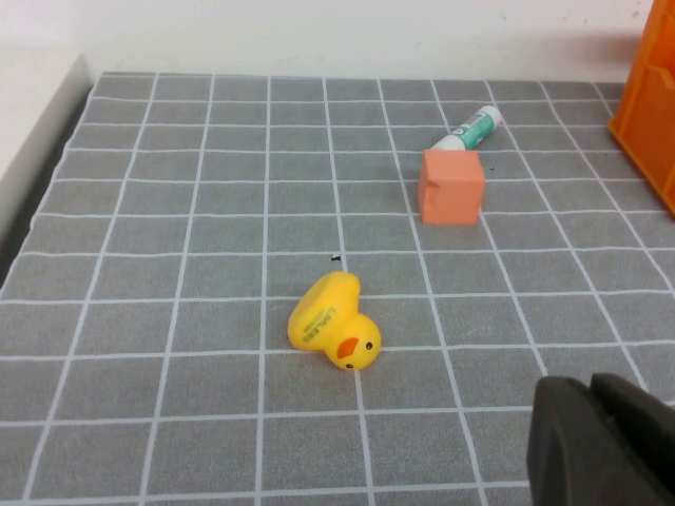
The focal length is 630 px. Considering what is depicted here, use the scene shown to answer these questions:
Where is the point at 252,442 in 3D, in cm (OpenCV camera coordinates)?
(-3.8, 8.5, 30.2)

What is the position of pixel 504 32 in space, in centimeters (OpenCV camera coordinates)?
(15.3, -20.6, 57.5)

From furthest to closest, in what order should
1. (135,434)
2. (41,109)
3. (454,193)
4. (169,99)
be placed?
(169,99)
(41,109)
(454,193)
(135,434)

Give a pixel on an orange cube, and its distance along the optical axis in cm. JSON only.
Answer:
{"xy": [450, 187], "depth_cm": 41.2}

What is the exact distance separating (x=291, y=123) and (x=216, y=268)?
0.18m

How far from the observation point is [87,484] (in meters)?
0.28

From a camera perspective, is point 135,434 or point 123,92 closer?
point 135,434

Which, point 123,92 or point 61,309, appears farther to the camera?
point 123,92

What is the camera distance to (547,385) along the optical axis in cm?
10.7

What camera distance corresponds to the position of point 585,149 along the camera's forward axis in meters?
0.51

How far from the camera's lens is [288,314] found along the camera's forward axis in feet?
1.19

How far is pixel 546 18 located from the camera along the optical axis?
56.8 centimetres

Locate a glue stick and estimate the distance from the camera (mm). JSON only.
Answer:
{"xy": [466, 129], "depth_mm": 492}

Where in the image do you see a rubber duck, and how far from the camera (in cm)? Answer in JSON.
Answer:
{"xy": [333, 325], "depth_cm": 32.6}

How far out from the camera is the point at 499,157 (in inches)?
19.49

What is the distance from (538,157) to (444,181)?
0.413 ft

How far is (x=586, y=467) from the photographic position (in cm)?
8.1

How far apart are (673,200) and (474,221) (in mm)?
140

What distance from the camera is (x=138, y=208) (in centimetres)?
43.6

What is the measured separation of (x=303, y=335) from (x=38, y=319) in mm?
150
